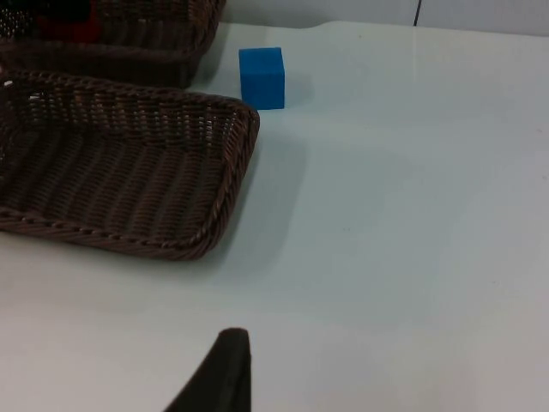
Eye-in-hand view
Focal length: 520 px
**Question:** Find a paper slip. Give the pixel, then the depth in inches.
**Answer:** no paper slip visible

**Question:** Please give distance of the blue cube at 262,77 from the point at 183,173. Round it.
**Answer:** about 6 inches

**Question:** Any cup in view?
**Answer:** no

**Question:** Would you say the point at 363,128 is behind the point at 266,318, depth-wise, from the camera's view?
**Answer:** yes

